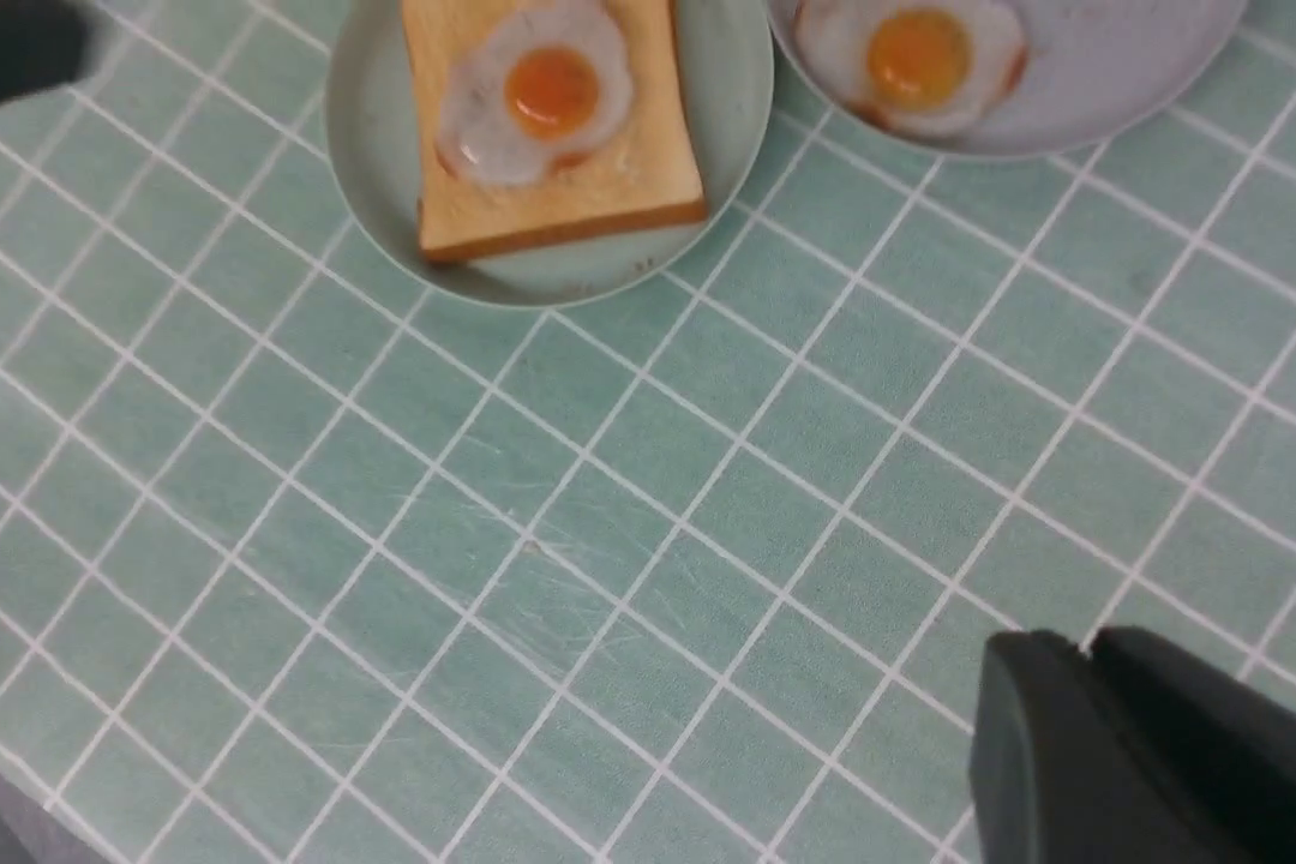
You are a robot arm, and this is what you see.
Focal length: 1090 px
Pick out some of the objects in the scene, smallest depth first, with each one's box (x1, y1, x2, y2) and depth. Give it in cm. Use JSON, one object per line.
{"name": "light purple plate", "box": [767, 0, 1247, 160], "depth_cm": 42.8}
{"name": "toast slice", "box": [402, 0, 708, 263], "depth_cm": 43.1}
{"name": "fried egg", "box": [796, 0, 1027, 138], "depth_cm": 43.2}
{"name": "fried egg", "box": [436, 0, 635, 186], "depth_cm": 43.9}
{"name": "green plate", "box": [325, 0, 774, 307], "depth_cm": 45.0}

